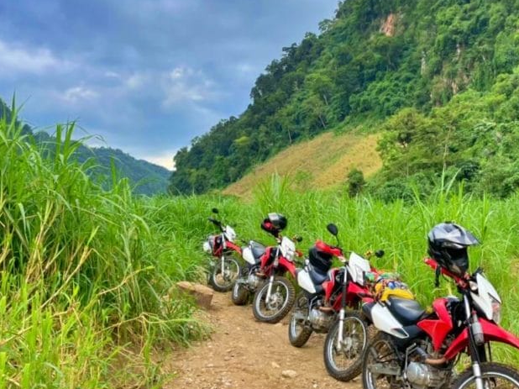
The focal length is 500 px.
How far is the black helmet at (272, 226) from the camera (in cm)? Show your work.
Edge pixels: (264, 217), (285, 229)
Physical size ≈ 27.4 cm
Size in pixels = sqrt((285 - 264)^2 + (229 - 217)^2) = 24 px
Distance = focal length * physical size / size in pixels = 500 * 27.4 / 24 = 570.8 cm
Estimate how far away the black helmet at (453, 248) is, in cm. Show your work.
Edge pixels: (427, 235), (468, 254)
Physical size ≈ 23.9 cm
Size in pixels = sqrt((468 - 427)^2 + (254 - 235)^2) = 45 px
Distance = focal length * physical size / size in pixels = 500 * 23.9 / 45 = 265.6 cm
